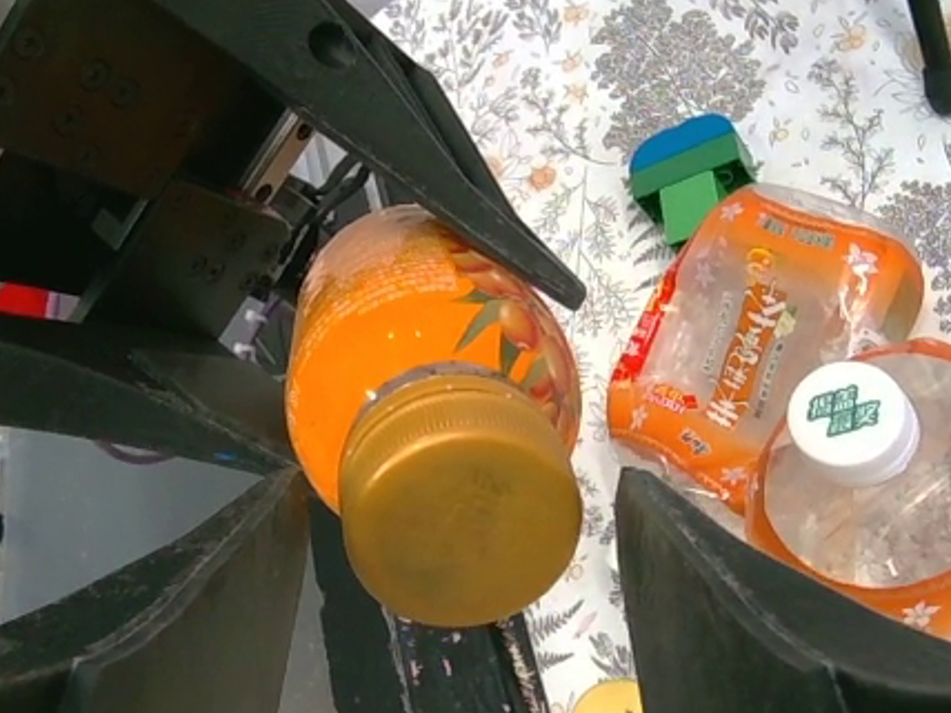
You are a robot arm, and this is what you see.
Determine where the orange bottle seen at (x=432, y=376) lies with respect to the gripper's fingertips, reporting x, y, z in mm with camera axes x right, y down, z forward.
-5, -19, 6
